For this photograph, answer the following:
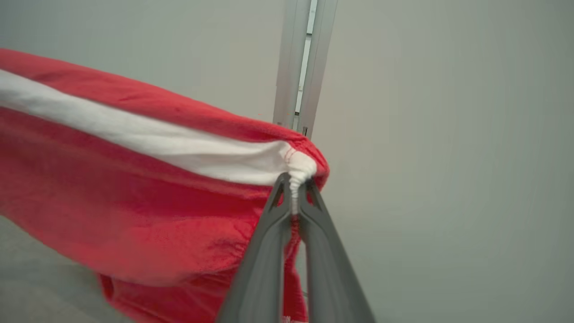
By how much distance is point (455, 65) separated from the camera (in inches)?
13.28

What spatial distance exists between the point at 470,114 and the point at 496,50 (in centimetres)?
9.8

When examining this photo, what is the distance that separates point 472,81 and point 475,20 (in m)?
0.09

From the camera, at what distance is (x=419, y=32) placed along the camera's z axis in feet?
1.10

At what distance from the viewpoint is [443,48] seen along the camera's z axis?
13.15 inches

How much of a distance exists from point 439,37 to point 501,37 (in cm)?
8.6

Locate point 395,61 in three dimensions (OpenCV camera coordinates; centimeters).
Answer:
(17.2, -15.9, 35.5)

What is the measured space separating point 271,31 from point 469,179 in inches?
17.28

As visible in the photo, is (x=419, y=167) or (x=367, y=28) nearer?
(x=367, y=28)

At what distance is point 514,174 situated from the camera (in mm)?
366

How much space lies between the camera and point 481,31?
31.6 centimetres

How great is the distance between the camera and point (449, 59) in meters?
0.34

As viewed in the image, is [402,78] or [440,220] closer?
[402,78]

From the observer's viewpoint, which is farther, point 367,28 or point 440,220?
point 440,220

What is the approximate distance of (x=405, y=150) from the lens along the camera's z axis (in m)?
0.40

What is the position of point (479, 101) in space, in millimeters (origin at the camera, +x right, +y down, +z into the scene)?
(301, -94, 343)

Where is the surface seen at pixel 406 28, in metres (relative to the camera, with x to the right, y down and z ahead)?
(0.181, -0.203, 0.337)

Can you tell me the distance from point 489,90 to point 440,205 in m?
0.21

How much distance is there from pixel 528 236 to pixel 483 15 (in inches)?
15.63

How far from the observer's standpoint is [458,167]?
38.4cm

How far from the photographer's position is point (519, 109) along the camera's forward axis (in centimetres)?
33.5
